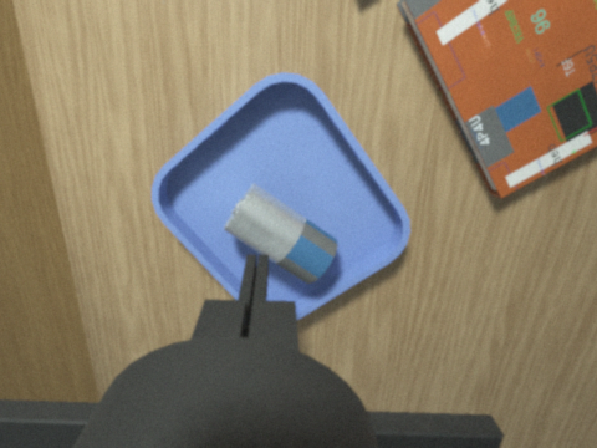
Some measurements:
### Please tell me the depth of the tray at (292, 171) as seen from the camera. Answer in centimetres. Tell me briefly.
Estimated at 20.3 centimetres.

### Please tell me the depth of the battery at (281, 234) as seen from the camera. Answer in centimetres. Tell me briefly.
Estimated at 18.3 centimetres.

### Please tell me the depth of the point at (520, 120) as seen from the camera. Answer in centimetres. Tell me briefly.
Estimated at 19.0 centimetres.

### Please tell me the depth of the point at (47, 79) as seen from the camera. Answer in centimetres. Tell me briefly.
Estimated at 17.9 centimetres.

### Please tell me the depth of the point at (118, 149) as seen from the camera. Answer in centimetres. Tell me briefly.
Estimated at 19.6 centimetres.

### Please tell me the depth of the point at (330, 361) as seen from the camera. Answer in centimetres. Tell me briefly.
Estimated at 26.0 centimetres.

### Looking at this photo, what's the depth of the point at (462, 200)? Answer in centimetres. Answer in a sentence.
The point at (462, 200) sits about 21.8 centimetres away.

